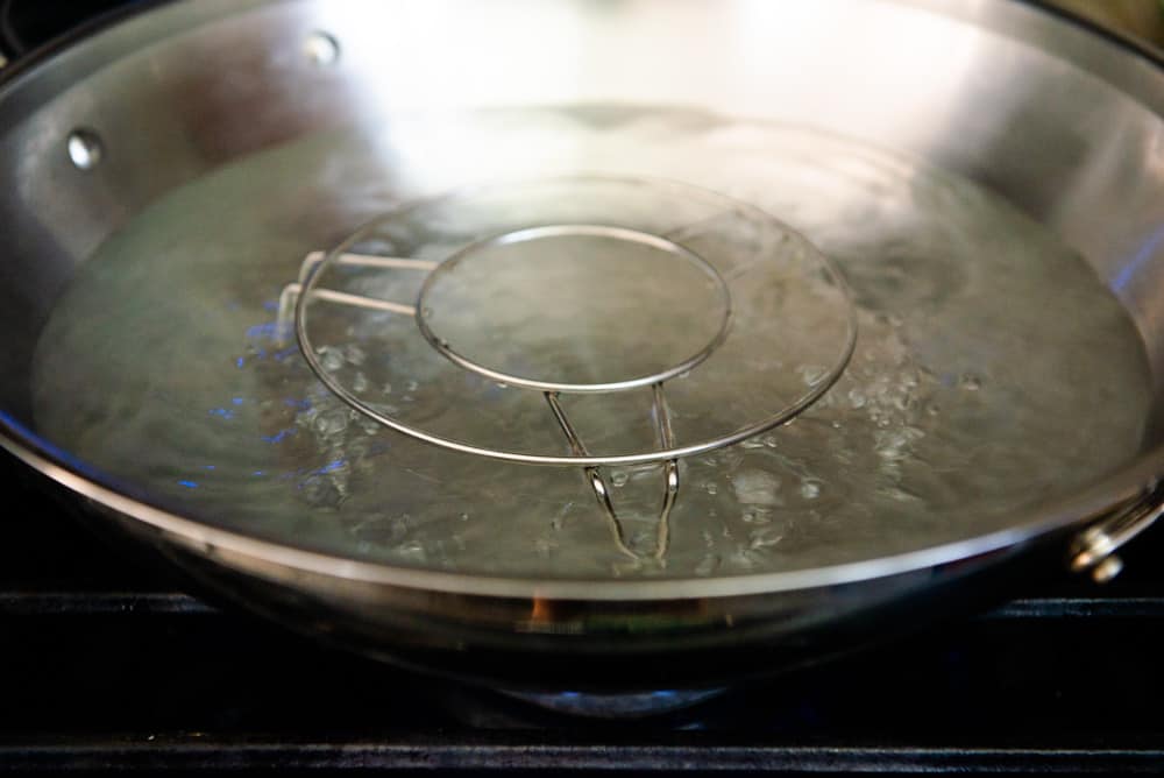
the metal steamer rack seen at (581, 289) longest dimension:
160 mm
